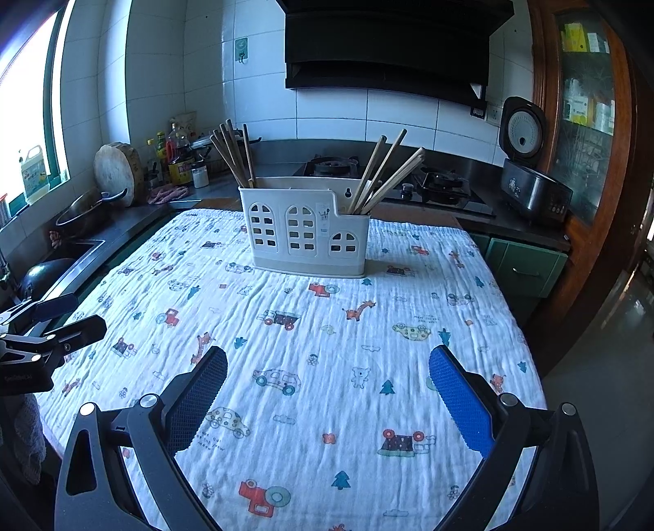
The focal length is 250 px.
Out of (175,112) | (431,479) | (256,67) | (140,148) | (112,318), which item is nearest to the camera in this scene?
(431,479)

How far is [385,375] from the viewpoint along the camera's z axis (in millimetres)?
258

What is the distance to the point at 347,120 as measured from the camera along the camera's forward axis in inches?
39.05

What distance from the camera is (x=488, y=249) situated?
0.685 m

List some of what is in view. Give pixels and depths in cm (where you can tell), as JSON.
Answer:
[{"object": "gas stove", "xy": [409, 180]}, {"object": "cloth", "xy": [327, 326], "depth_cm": 31.5}, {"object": "holder", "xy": [305, 232], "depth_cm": 35.8}, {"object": "rice cooker", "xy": [527, 163], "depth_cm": 77.1}]

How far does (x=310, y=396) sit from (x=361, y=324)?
118 mm

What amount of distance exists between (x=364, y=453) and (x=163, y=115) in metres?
1.452

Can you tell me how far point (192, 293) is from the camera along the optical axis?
0.362 meters

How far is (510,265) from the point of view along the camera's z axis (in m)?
0.686

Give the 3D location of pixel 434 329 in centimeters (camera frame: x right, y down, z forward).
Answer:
(14.4, 6.8, 30.7)

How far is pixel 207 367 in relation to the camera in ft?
0.291

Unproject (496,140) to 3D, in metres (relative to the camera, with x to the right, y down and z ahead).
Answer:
(0.831, -0.673, 0.880)

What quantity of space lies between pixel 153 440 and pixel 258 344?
0.249 metres

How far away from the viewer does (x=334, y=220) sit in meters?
0.342

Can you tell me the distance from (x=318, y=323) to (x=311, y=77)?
1058 mm

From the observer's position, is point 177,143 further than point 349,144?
No

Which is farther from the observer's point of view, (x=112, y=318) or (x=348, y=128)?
(x=348, y=128)

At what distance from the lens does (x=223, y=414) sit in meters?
0.215
